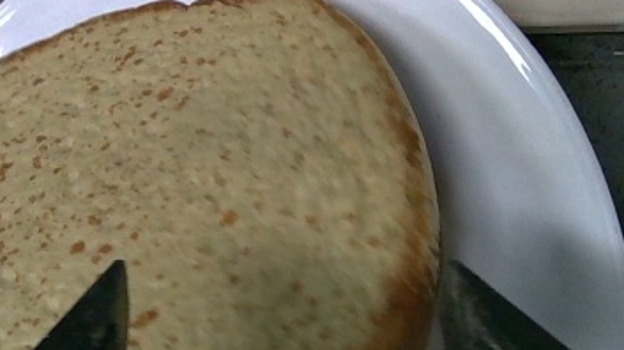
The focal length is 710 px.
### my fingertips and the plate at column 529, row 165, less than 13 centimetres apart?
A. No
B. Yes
B

